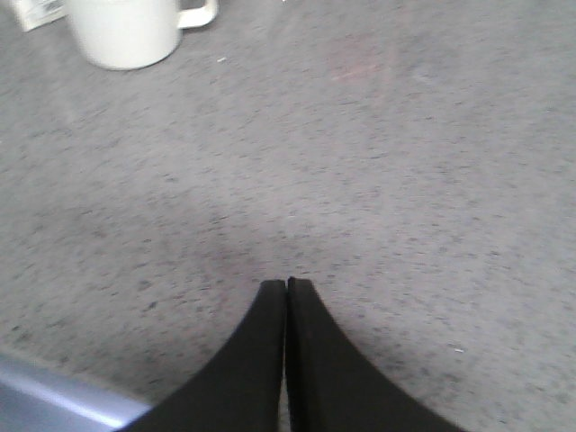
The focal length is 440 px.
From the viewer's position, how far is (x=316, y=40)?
361 mm

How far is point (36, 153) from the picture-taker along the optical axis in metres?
0.284

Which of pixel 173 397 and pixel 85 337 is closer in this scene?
pixel 173 397

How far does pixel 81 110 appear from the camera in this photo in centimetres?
30.6

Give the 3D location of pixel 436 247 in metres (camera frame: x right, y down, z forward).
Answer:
(0.087, 0.024, 0.257)

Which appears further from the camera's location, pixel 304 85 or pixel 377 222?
pixel 304 85

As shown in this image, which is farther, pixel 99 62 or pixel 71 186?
pixel 99 62

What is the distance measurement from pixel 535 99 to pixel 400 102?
0.103 metres

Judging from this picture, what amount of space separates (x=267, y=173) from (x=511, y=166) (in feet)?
0.530

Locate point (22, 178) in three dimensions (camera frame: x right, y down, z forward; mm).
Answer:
(-160, -16, 272)

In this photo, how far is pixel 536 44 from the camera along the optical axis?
1.208ft

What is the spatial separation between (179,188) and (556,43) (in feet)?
1.082

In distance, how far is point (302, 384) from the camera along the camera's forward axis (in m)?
0.071

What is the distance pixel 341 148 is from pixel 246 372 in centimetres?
23.9

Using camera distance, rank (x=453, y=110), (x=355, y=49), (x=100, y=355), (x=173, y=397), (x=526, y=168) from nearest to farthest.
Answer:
1. (x=173, y=397)
2. (x=100, y=355)
3. (x=526, y=168)
4. (x=453, y=110)
5. (x=355, y=49)

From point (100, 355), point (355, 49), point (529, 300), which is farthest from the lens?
point (355, 49)

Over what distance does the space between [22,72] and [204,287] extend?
0.724 feet

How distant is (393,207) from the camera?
0.892 feet

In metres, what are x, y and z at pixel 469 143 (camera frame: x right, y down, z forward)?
(0.126, -0.042, 0.305)

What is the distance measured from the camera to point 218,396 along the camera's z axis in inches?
2.53

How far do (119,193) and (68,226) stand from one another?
3.3 cm

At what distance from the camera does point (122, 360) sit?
215 millimetres

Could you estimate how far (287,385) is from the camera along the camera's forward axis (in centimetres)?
10.6
